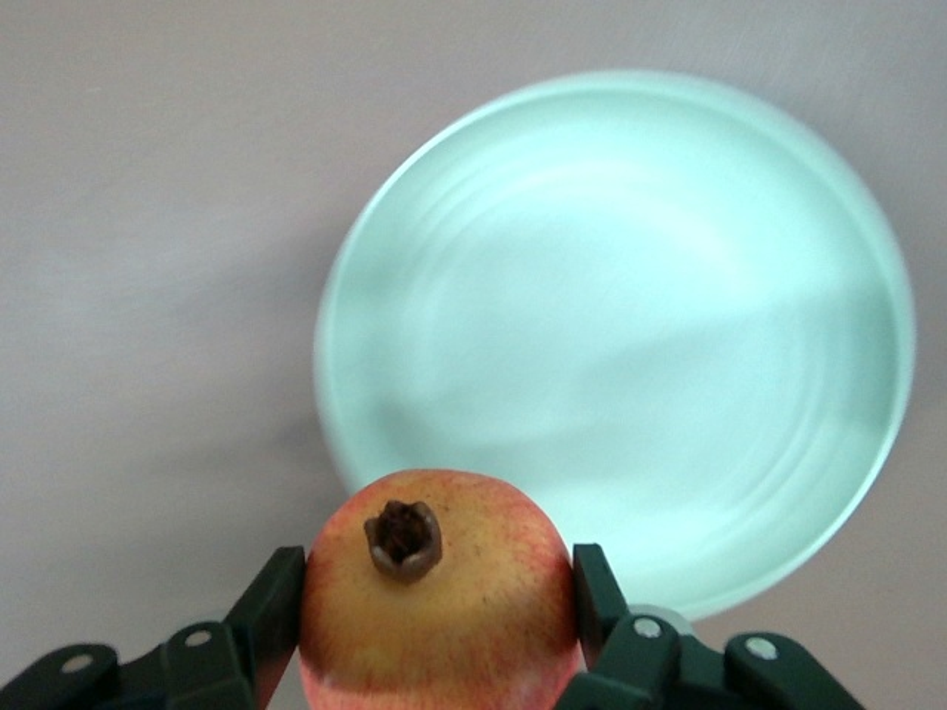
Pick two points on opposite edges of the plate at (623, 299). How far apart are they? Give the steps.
Real size ≈ 22.8 cm
Opposite edges: (360, 217), (896, 431)
Size in the image = √((896 − 360)² + (431 − 217)²) = 577 px
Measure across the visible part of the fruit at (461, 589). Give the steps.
Real size ≈ 6.3 cm
Opposite edges: (305, 589), (571, 589)
Size in the image = 571 − 305 = 266 px
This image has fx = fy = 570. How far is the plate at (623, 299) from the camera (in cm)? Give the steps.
Depth = focal length × real size ÷ size in the image = 570 × 22.8 ÷ 577 = 22.5 cm
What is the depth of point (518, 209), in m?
0.230
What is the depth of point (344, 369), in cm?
25.1
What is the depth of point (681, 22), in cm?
20.7
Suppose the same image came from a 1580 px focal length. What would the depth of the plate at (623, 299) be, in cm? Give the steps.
Depth = focal length × real size ÷ size in the image = 1580 × 22.8 ÷ 577 = 62.4 cm
